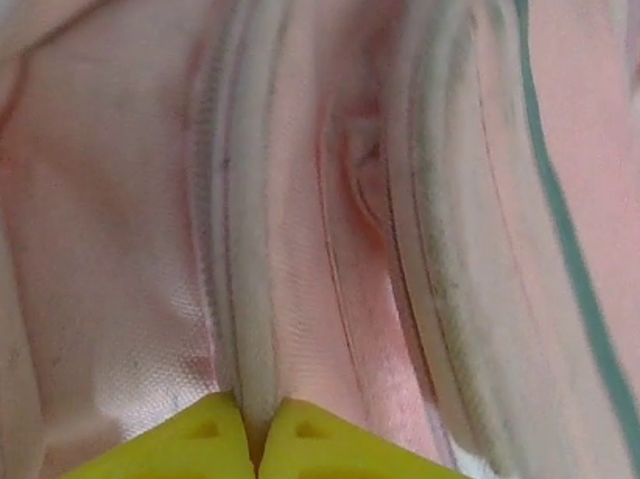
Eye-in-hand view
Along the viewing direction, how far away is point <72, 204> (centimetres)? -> 13.8 cm
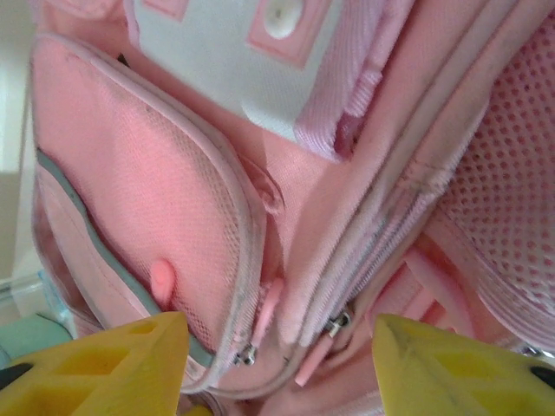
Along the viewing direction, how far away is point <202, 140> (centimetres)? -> 12.1 cm
